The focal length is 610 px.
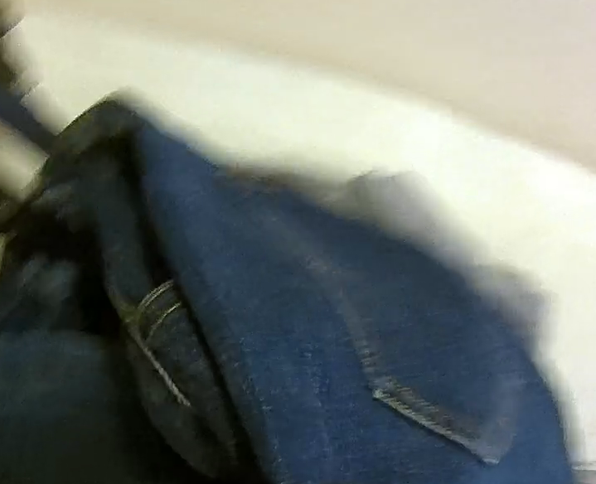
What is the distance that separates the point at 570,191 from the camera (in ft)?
1.277

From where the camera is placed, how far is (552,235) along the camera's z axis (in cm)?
38.7

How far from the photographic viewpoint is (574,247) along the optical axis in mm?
391

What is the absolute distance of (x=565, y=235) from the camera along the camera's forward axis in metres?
0.389
